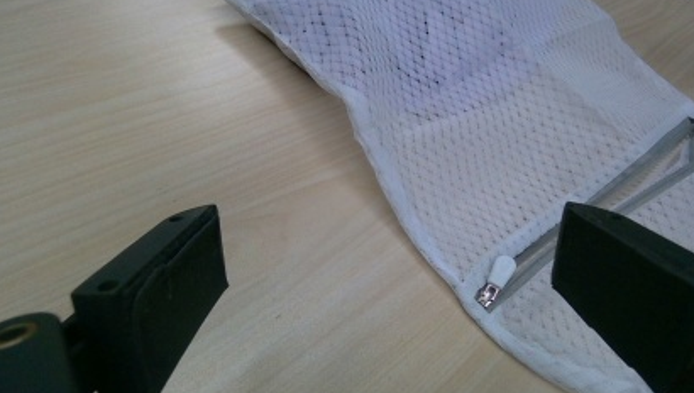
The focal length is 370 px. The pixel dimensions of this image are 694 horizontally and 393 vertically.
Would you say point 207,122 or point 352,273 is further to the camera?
point 207,122

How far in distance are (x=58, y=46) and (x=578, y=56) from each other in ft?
1.238

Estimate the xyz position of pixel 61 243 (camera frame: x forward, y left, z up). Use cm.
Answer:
(17.3, 13.4, -2.2)

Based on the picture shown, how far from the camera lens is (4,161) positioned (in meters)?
0.190

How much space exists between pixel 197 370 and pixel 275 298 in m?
0.043

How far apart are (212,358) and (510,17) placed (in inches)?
11.75

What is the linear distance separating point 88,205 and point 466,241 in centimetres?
19.6

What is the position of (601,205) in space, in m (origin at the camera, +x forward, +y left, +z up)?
(0.223, -0.157, -0.006)

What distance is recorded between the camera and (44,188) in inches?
7.30

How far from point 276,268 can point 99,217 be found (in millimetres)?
91

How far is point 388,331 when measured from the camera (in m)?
0.173

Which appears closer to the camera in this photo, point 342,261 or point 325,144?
point 342,261

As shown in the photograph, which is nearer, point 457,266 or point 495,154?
point 457,266

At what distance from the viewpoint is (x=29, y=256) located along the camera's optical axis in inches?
6.62

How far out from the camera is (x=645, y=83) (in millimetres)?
295

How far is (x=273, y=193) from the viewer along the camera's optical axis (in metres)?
0.203

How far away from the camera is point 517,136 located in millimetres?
240

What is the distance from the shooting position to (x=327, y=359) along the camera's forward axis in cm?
16.3

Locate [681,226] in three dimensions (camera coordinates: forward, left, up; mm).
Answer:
(217, -202, -18)

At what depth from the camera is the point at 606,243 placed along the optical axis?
0.077 metres

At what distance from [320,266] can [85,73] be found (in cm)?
19.1
